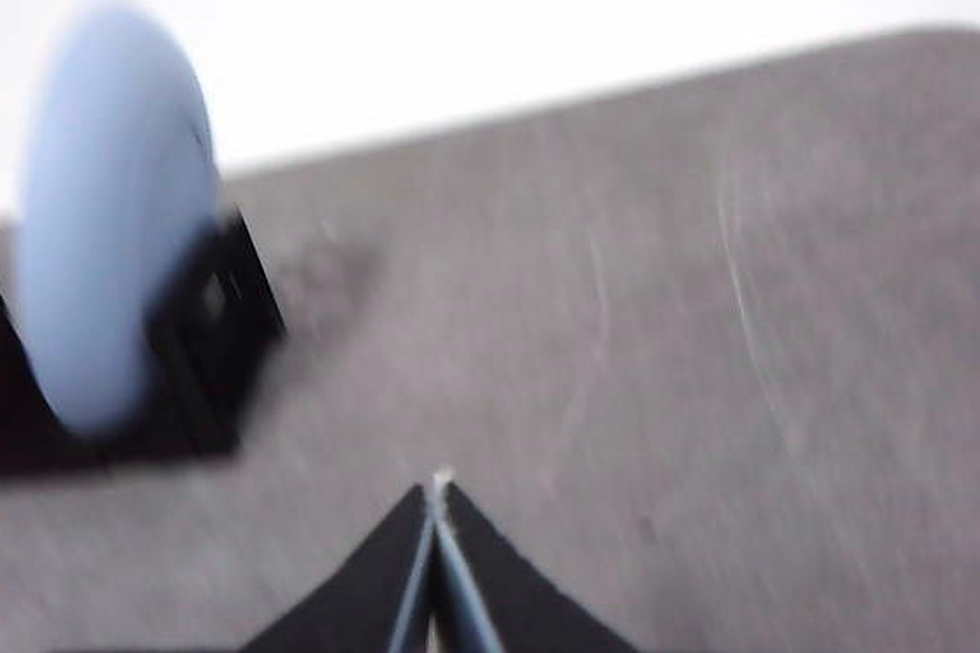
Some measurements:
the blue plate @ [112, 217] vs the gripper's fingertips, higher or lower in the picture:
higher
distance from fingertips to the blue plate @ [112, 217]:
0.238m
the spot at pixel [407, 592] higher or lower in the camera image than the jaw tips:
lower
